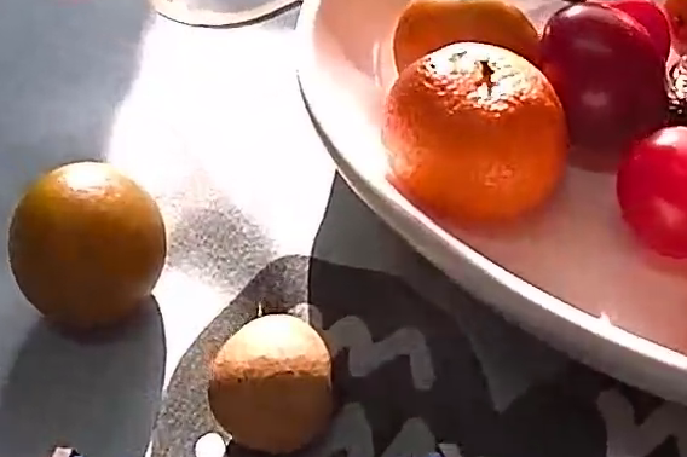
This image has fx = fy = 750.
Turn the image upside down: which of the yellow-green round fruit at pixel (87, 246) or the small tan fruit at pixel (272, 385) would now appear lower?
the yellow-green round fruit
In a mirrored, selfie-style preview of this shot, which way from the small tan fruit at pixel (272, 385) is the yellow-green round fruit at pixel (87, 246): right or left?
right
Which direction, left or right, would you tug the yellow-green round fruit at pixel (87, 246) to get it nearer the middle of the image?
right
